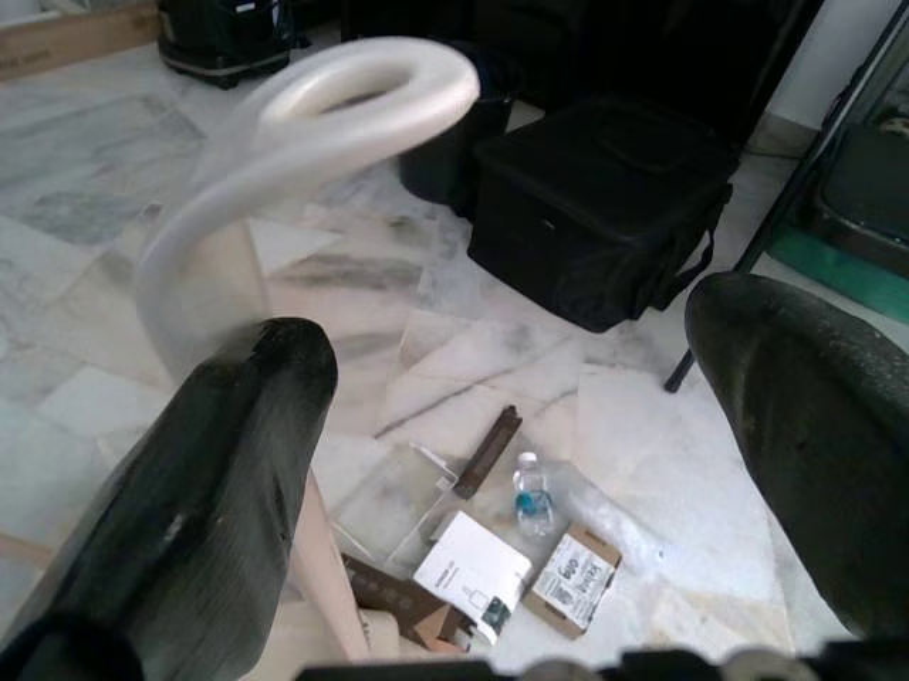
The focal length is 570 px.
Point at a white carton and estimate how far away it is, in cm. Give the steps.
Location: (473, 563)
Edge pixels: (435, 545), (518, 599)
Size in pixels = sqrt((518 - 435)^2 + (599 - 545)^2) = 99 px
Actual size ≈ 12.6 cm
Depth = focal length * actual size / size in pixels = 570 * 12.6 / 99 = 72.5 cm
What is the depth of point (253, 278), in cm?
8.7
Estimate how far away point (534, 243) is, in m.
1.019
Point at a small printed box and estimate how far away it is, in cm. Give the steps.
Location: (571, 576)
Edge pixels: (548, 623), (601, 541)
Size in pixels = sqrt((601 - 548)^2 + (623 - 541)^2) = 98 px
Actual size ≈ 12.7 cm
Depth = focal length * actual size / size in pixels = 570 * 12.7 / 98 = 73.9 cm
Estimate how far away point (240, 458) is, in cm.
6.4
